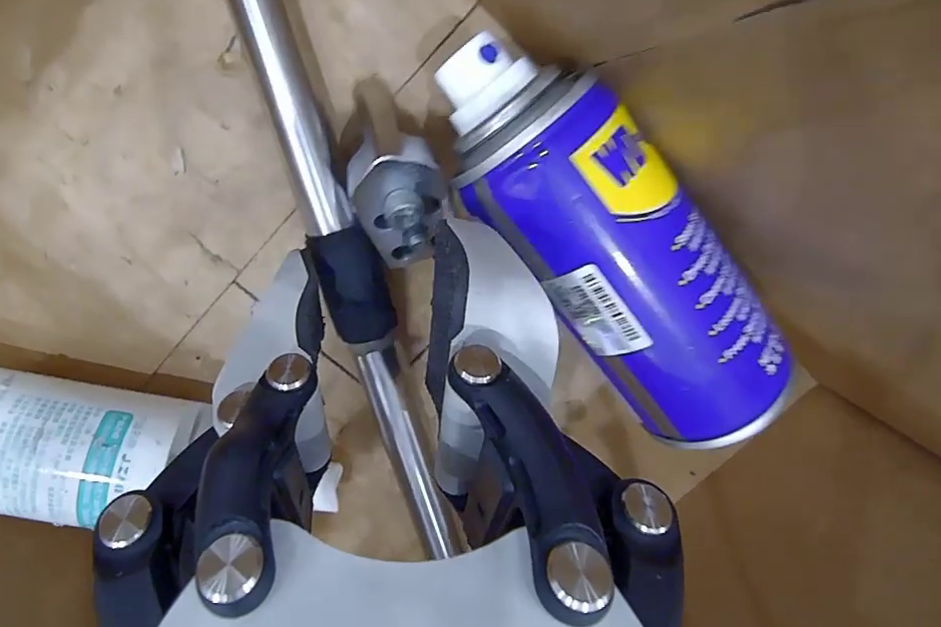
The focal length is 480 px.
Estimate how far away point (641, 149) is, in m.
0.11
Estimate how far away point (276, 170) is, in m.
0.15
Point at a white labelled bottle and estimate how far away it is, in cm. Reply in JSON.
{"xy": [2, 435], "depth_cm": 13.2}
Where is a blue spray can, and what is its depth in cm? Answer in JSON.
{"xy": [620, 253], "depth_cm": 10.7}
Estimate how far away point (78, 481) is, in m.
0.14
